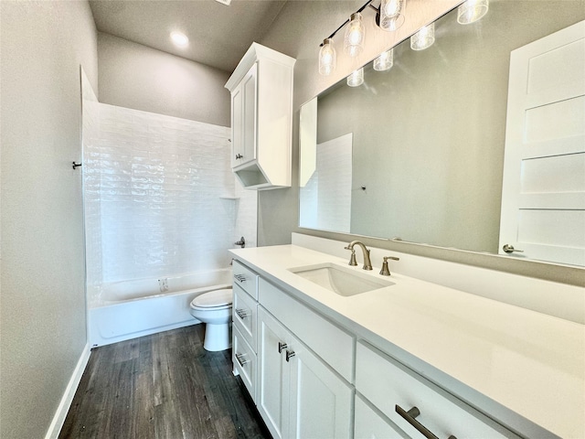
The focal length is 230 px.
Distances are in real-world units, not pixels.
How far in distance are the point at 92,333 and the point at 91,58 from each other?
2373mm

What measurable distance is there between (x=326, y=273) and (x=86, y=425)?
4.98ft

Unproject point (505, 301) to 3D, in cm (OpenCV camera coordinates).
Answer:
(68, 26, 74)

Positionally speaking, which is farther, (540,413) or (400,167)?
(400,167)

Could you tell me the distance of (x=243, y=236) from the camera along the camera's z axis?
2754 millimetres

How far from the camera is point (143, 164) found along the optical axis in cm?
250

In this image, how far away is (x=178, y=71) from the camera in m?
2.63

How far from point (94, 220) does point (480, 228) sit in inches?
108

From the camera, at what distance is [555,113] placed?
2.25ft

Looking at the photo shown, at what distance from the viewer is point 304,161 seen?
67.9 inches

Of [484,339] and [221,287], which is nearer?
[484,339]

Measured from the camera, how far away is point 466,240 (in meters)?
0.87

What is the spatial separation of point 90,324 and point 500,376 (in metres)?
2.60

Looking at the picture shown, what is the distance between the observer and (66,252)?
143cm

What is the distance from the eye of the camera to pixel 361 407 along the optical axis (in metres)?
0.60

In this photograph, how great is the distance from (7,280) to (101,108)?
2.15 meters

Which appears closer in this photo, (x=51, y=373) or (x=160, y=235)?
(x=51, y=373)

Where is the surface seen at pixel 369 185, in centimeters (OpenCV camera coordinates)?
(43, -19, 129)

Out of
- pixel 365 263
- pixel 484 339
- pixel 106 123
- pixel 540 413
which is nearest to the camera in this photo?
pixel 540 413

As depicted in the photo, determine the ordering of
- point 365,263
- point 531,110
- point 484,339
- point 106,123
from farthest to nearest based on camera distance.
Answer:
point 106,123 > point 365,263 > point 531,110 > point 484,339

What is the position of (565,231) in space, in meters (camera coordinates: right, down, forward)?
(0.79, 0.04, 0.67)

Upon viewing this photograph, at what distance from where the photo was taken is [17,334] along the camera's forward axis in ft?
2.87

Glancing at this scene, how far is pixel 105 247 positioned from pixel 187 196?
95 cm
